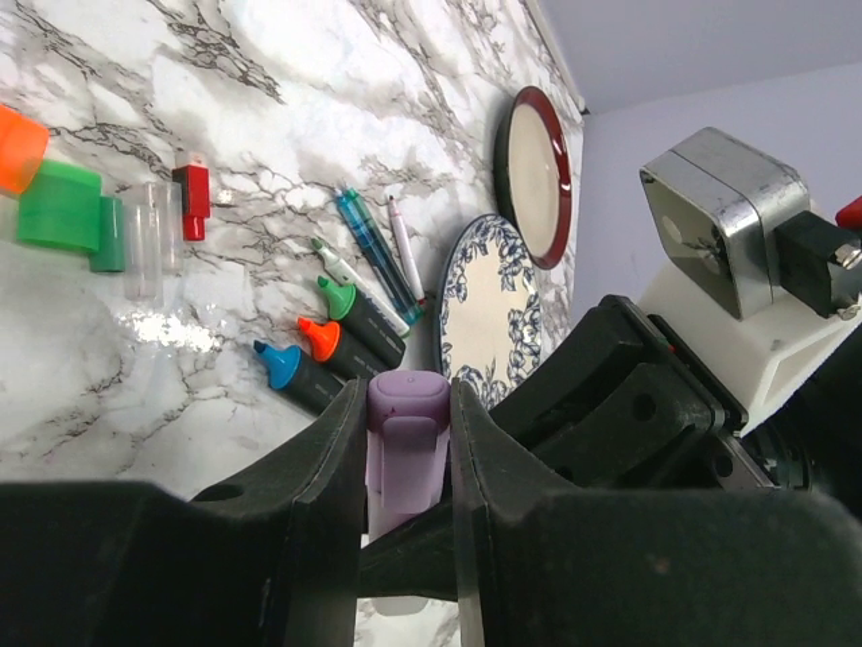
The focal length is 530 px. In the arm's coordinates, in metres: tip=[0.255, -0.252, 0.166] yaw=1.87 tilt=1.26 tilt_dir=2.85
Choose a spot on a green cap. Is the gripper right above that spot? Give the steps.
Green cap: at (58, 209)
Going straight down, the gripper lands at: (121, 381)
Offset right in the image ≈ -0.032 m
Offset up in the image ≈ 0.065 m
Image right, in the arm's axes = (cos(yaw), sin(yaw)) = (cos(1.87), sin(1.87)) = (-0.295, 0.956)
Image up, in the arm's axes = (-sin(yaw), cos(yaw)) = (-0.956, -0.295)
Move = offset right × image right + offset up × image up = -0.032 × (-0.295, 0.956) + 0.065 × (-0.956, -0.295) = (-0.053, -0.050) m
New position = tip + move = (0.255, -0.252) + (-0.053, -0.050) = (0.202, -0.302) m
Distance to move = √((-0.053)² + (-0.050)²) = 0.073 m
Lined up (within 0.02 m)? 0.073 ≥ 0.02, so no
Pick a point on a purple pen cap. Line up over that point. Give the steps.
Purple pen cap: at (408, 401)
Going straight down, the gripper lands at: (121, 381)
Offset right in the image ≈ -0.012 m, ignoring height (the point only appears right of the landing spot because of the viewpoint)
Offset up in the image ≈ -0.001 m
Image right, in the arm's axes = (cos(yaw), sin(yaw)) = (cos(1.87), sin(1.87)) = (-0.295, 0.956)
Image up, in the arm's axes = (-sin(yaw), cos(yaw)) = (-0.956, -0.295)
Move = offset right × image right + offset up × image up = -0.012 × (-0.295, 0.956) + (-0.001) × (-0.956, -0.295) = (0.004, -0.011) m
New position = tip + move = (0.255, -0.252) + (0.004, -0.011) = (0.259, -0.263) m
Distance to move = √(0.004² + (-0.011)²) = 0.012 m
Lined up before the move (within 0.02 m)? 0.012 < 0.02, so yes
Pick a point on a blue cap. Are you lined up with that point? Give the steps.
Blue cap: at (283, 363)
Going straight down, the gripper lands at: (121, 381)
Offset right in the image ≈ 0.078 m
Offset up in the image ≈ 0.006 m
Image right, in the arm's axes = (cos(yaw), sin(yaw)) = (cos(1.87), sin(1.87)) = (-0.295, 0.956)
Image up, in the arm's axes = (-sin(yaw), cos(yaw)) = (-0.956, -0.295)
Move = offset right × image right + offset up × image up = 0.078 × (-0.295, 0.956) + 0.006 × (-0.956, -0.295) = (-0.029, 0.073) m
New position = tip + move = (0.255, -0.252) + (-0.029, 0.073) = (0.226, -0.179) m
Distance to move = √((-0.029)² + 0.073²) = 0.079 m
Lined up (within 0.02 m)? 0.079 ≥ 0.02, so no
